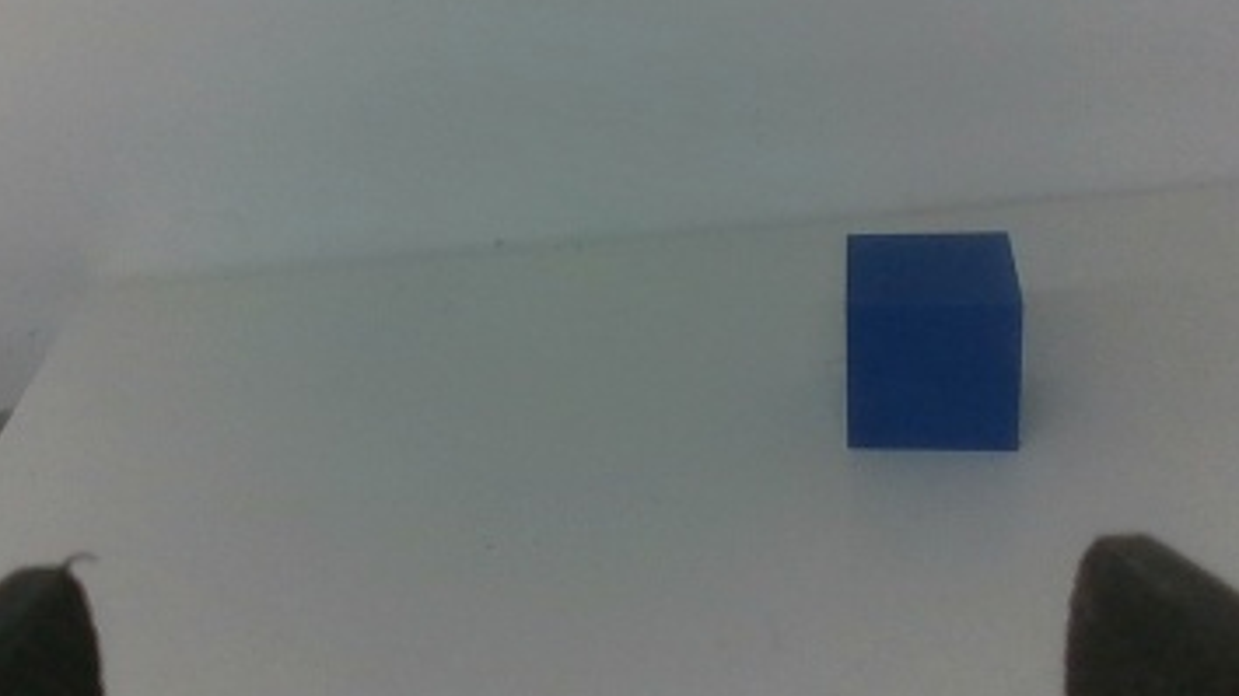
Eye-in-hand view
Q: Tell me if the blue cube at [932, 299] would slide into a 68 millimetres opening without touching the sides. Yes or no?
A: yes
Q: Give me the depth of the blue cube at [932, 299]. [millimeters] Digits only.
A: 469
